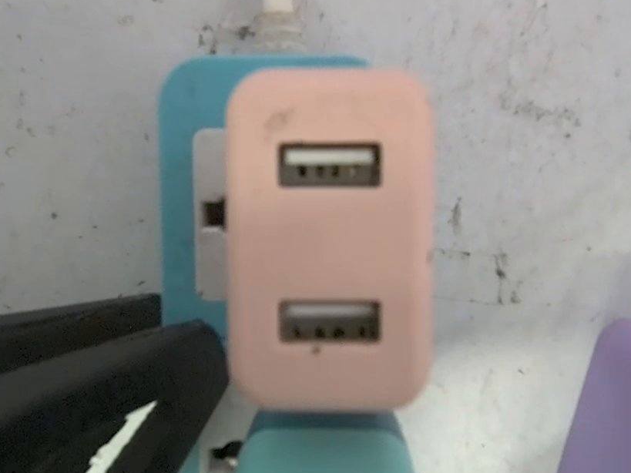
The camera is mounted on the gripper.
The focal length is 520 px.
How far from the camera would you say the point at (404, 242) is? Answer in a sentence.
In this image, the depth of the point at (404, 242) is roughly 6.3 cm.
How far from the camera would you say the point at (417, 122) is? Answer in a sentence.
In this image, the depth of the point at (417, 122) is roughly 6.1 cm.
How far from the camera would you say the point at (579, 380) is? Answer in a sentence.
In this image, the depth of the point at (579, 380) is roughly 14.5 cm.
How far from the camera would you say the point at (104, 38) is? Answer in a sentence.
In this image, the depth of the point at (104, 38) is roughly 13.5 cm.
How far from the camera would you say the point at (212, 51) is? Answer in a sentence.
In this image, the depth of the point at (212, 51) is roughly 13.5 cm.
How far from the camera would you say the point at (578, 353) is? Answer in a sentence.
In this image, the depth of the point at (578, 353) is roughly 14.4 cm.
